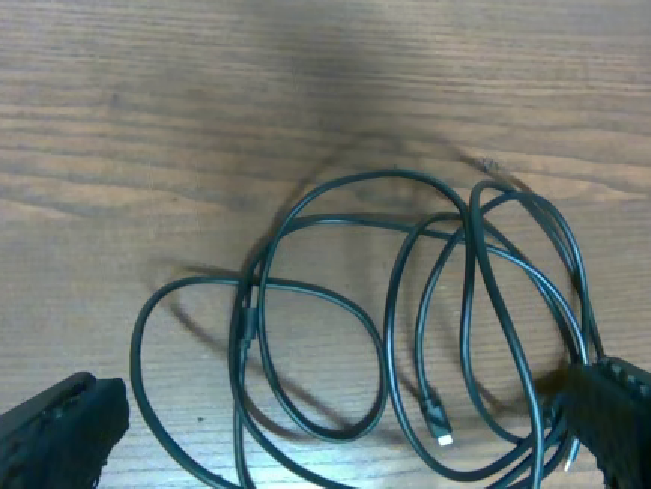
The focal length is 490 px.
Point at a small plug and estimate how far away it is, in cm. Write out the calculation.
Location: (435, 414)
Edges: (429, 399), (444, 444)
Apparent size = sqrt((444 - 429)**2 + (444 - 399)**2) = 47 px
True size ~ 2.6 cm
Distance = focal length * true size / apparent size = 490 * 2.6 / 47 = 27.1 cm
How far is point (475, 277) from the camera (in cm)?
30.6
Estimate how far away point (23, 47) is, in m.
0.294
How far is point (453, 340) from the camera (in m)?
0.295
